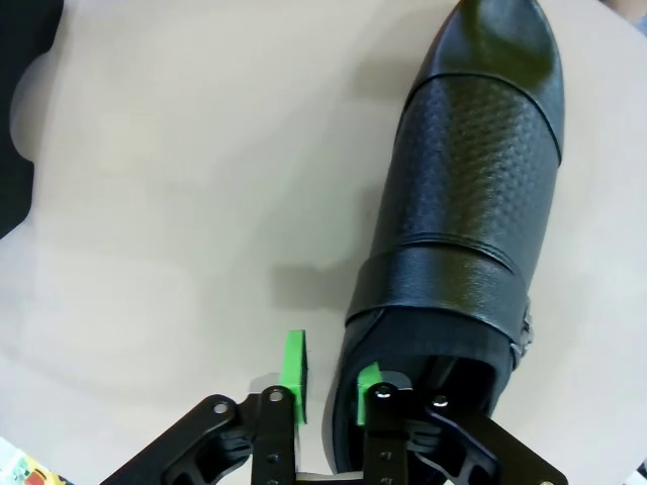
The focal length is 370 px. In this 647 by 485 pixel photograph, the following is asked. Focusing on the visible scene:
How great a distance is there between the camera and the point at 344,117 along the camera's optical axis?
0.180m

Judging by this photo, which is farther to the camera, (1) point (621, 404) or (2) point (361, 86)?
(1) point (621, 404)

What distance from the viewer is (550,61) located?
144 mm

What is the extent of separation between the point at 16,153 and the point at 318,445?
0.301m

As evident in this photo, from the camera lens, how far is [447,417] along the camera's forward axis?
0.089 m

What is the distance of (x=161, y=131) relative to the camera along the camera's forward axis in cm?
18.7

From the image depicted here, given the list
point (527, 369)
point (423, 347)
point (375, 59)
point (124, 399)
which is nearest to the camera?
point (423, 347)

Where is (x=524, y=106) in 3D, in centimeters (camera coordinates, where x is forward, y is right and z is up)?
(13.3, 8.7, 6.1)

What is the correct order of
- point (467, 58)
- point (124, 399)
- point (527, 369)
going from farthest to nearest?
point (124, 399) → point (527, 369) → point (467, 58)

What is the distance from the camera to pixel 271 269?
0.208m

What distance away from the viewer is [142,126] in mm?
186

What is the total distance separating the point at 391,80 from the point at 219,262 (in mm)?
138

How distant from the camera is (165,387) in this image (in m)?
0.243

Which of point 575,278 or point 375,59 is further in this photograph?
point 575,278

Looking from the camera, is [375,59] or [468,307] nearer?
[468,307]

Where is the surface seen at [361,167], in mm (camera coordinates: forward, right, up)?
(187, 20, 43)

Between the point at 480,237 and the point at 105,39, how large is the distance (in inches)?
9.00

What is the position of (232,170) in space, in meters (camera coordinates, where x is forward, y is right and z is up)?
(0.192, -0.049, 0.043)

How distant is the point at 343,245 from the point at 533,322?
13.6cm

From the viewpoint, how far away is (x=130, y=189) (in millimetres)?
198

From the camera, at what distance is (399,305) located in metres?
0.114

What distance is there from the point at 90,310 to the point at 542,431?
1.206ft

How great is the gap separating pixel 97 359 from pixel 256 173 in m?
0.196
